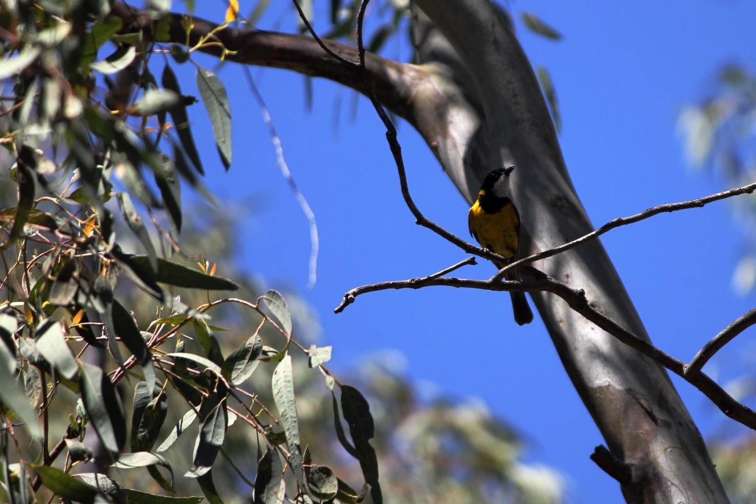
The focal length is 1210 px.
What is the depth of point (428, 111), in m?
1.533
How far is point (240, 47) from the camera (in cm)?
155.4
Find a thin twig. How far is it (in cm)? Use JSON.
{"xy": [418, 284], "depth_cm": 122.0}
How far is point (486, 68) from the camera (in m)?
1.488
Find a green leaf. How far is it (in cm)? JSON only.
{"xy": [288, 414], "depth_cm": 121.5}
